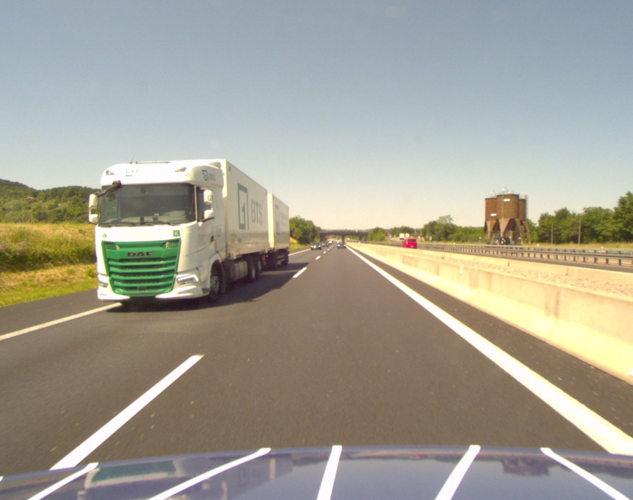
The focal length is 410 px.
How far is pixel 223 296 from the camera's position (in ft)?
38.1

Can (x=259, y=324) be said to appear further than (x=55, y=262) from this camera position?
No

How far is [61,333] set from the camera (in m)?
8.23

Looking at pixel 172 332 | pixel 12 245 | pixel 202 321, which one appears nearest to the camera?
pixel 172 332

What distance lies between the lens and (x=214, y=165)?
12128 millimetres

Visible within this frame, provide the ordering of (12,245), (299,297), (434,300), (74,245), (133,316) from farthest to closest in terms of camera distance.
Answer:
(74,245)
(12,245)
(299,297)
(434,300)
(133,316)

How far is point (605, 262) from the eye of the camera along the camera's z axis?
105 feet

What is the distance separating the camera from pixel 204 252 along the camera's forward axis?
10.1m

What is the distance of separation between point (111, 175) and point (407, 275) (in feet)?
38.1

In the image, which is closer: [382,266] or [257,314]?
[257,314]

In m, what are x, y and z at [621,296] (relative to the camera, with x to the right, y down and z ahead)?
(5.43, 0.82, 6.96)

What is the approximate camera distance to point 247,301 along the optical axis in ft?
37.4

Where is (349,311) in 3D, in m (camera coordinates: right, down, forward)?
(0.80, 1.42, 9.50)

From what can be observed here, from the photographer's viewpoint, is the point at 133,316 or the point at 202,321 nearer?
the point at 202,321

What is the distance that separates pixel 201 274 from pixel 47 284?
1209cm

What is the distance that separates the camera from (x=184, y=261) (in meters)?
9.51

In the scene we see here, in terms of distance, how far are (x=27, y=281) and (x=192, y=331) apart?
540 inches

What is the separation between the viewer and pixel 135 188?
9.74 m

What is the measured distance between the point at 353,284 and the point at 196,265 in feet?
22.3

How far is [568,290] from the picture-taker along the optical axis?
770cm

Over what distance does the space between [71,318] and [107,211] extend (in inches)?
105

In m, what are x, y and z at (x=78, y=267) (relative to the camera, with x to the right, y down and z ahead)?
(-12.21, 0.90, 21.73)

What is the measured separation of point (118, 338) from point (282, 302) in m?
4.42
